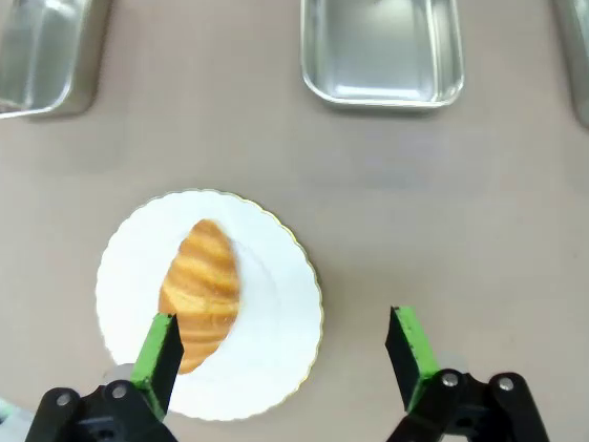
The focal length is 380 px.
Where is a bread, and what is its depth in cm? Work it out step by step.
Location: (200, 290)
Edges: (164, 281), (236, 317)
Size in the image = sqrt((236 - 164)^2 + (317 - 281)^2) = 80 px
Actual size: about 6.9 cm
Distance from the camera = focal length * actual size / size in the image = 380 * 6.9 / 80 = 32.8 cm
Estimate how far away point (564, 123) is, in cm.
27.6
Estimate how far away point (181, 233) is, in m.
0.33
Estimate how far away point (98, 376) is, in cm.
37.2
